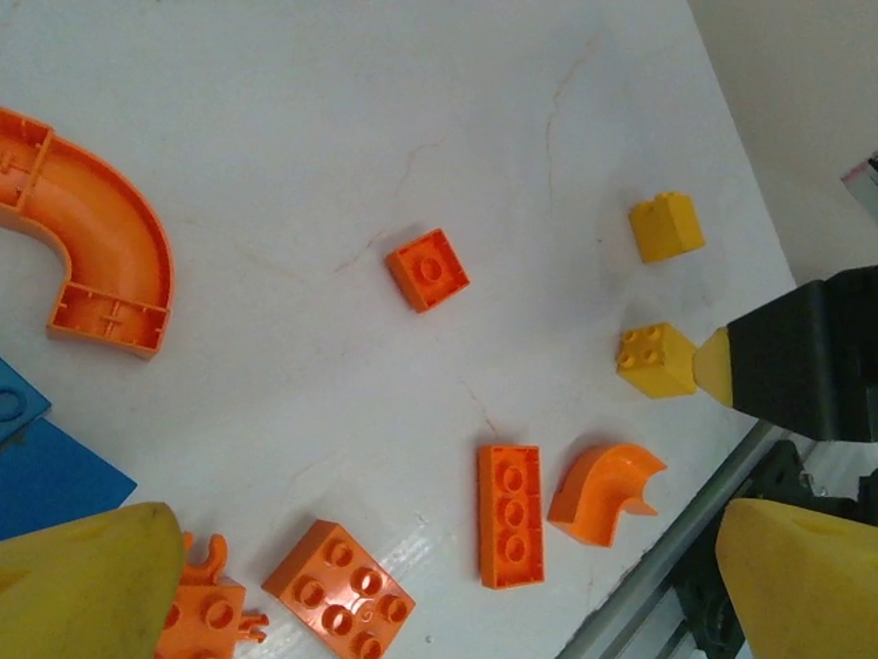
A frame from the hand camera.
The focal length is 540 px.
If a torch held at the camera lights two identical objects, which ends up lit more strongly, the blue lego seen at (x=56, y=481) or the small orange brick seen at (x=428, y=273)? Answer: the blue lego
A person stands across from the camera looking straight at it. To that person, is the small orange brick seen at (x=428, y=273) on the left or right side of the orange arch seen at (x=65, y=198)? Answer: left
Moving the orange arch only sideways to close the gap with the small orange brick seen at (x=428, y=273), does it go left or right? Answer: right
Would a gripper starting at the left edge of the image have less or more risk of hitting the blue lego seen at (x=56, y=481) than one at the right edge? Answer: more
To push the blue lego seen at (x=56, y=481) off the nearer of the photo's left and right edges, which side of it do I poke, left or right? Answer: right
